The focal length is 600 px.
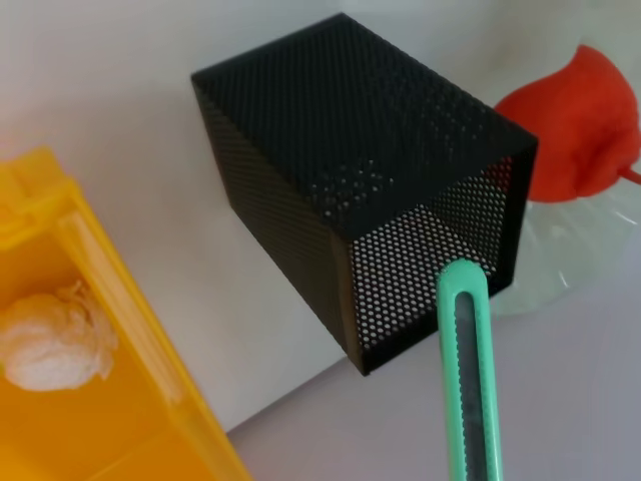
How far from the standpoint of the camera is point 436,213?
258mm

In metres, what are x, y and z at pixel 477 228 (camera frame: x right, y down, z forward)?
(0.058, -0.005, 0.236)

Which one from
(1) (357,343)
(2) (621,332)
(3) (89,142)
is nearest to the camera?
(1) (357,343)

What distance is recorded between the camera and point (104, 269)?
16.8cm

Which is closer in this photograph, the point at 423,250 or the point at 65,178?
the point at 65,178

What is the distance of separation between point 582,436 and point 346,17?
0.281m

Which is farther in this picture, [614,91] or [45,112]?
[614,91]

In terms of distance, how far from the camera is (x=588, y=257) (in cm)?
42.3

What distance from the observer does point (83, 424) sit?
0.308m

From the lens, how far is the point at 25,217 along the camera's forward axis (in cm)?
16.4

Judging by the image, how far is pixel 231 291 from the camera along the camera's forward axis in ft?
1.033

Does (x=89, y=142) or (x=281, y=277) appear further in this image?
(x=281, y=277)

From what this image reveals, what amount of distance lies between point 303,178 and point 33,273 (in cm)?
12.5

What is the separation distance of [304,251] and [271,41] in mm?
94

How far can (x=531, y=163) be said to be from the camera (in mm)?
191

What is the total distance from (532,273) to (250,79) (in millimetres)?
257

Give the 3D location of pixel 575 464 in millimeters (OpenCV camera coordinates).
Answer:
(145, 130, 358)

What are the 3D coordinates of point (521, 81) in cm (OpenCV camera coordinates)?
(10.9, -9.0, 34.2)

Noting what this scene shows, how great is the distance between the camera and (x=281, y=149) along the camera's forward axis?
19.5 cm

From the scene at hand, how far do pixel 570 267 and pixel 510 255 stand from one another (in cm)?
21.9

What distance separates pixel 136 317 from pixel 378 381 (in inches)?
10.74

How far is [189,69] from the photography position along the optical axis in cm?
23.2

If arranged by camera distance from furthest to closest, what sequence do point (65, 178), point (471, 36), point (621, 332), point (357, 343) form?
point (621, 332), point (471, 36), point (357, 343), point (65, 178)
